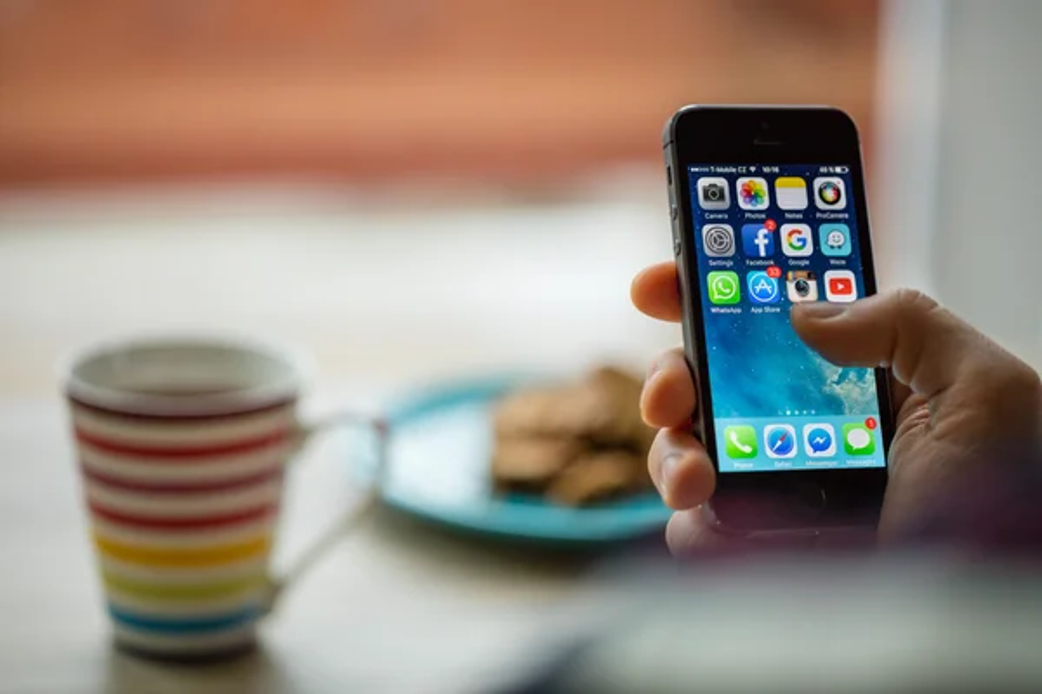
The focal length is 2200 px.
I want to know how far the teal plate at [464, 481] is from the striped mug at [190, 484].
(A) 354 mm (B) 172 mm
(B)

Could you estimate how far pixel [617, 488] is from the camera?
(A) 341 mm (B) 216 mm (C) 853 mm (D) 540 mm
(C)

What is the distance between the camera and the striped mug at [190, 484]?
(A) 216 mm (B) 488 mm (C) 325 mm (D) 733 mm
(D)

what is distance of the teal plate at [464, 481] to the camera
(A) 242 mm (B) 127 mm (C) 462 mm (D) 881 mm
(D)

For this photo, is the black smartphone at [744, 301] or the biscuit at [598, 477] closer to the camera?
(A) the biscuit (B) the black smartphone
(B)

